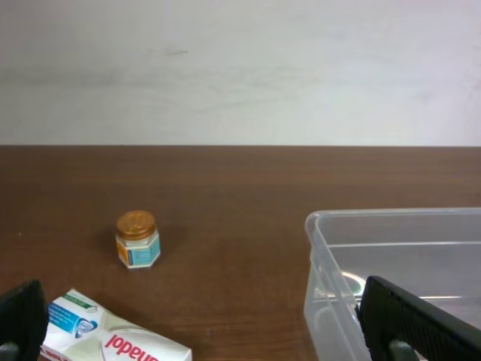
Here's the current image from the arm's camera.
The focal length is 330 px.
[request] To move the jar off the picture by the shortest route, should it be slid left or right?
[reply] Left.
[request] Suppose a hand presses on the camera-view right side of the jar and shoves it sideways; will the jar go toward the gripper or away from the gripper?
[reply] Away from the gripper.
